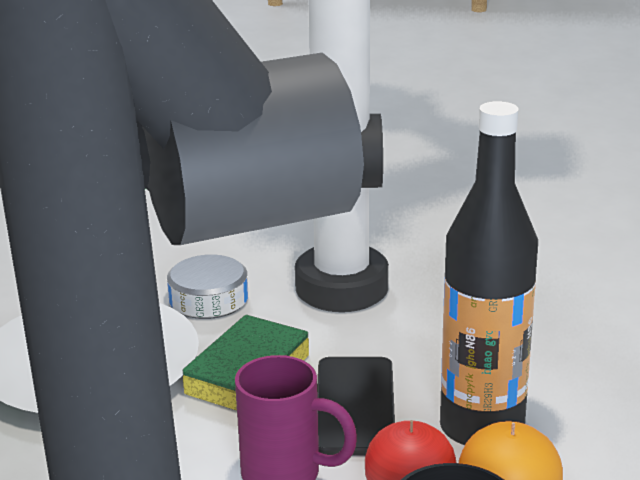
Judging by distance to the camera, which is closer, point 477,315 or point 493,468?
point 493,468

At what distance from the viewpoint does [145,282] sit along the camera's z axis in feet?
2.160

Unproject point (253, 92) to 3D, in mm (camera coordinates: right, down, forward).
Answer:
(-37, -81, 666)

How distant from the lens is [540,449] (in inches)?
36.71

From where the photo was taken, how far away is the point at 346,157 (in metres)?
0.687

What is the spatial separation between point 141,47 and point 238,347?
0.565 metres

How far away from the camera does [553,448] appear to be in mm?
945

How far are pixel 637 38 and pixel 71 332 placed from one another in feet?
5.265

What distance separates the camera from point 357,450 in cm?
104.0

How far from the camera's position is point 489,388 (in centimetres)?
102.1

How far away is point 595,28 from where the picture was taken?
2.100 meters

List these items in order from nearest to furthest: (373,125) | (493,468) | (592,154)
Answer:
(493,468) → (373,125) → (592,154)

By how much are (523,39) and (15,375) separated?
1.200 meters

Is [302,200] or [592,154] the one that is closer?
[302,200]

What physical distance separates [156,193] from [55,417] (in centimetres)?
14.6

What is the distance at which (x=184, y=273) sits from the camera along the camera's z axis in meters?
1.268

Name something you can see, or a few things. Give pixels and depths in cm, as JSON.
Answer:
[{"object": "sponge", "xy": [237, 350], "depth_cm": 114.5}, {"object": "can", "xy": [207, 286], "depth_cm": 124.2}]

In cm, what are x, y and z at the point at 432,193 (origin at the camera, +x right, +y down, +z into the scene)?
(14.1, -5.8, 151.4)
